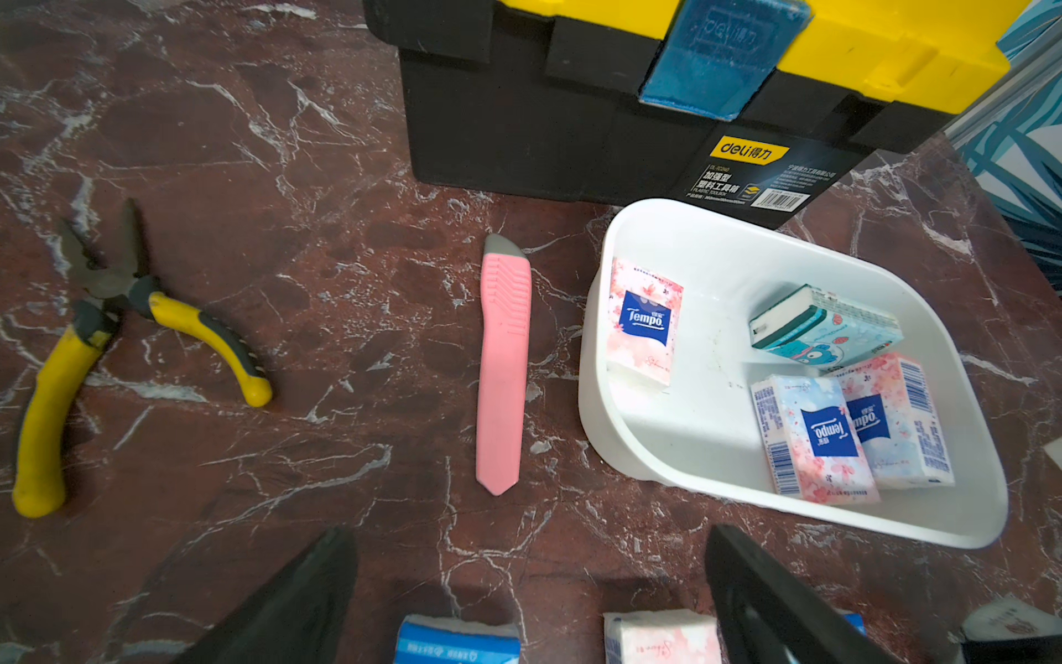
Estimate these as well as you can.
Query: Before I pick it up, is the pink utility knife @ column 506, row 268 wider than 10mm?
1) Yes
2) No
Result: 1) Yes
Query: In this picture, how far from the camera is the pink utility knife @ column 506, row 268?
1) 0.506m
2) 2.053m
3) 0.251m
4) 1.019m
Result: 3) 0.251m
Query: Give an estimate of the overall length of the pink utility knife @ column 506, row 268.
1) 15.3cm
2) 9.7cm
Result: 1) 15.3cm
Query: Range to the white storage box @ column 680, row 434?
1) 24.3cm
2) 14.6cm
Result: 1) 24.3cm
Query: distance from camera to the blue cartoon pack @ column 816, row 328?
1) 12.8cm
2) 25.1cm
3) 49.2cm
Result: 2) 25.1cm
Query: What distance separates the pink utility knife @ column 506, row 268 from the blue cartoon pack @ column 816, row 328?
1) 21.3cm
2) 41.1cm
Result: 1) 21.3cm
